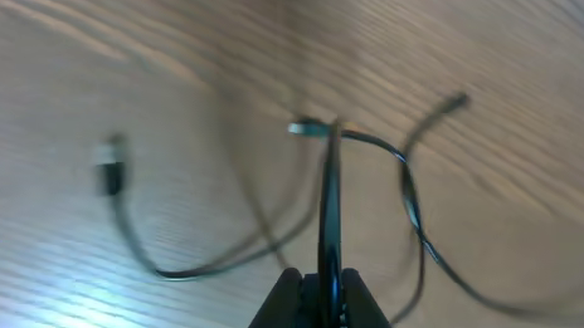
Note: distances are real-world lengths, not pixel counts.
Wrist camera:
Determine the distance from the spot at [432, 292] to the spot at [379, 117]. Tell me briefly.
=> About 0.158 m, straight-line.
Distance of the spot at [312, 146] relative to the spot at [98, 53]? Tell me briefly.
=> They're about 0.166 m apart.
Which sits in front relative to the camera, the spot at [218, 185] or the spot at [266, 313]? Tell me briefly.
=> That would be the spot at [266, 313].
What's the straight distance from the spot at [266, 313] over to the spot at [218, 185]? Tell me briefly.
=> They're about 0.238 m apart.
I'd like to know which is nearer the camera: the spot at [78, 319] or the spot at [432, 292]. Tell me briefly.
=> The spot at [78, 319] is nearer the lens.
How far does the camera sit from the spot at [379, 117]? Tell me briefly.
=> It's about 0.341 m away.
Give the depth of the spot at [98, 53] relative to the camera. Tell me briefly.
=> About 0.287 m.
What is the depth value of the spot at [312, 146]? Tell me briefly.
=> 0.325 m from the camera.
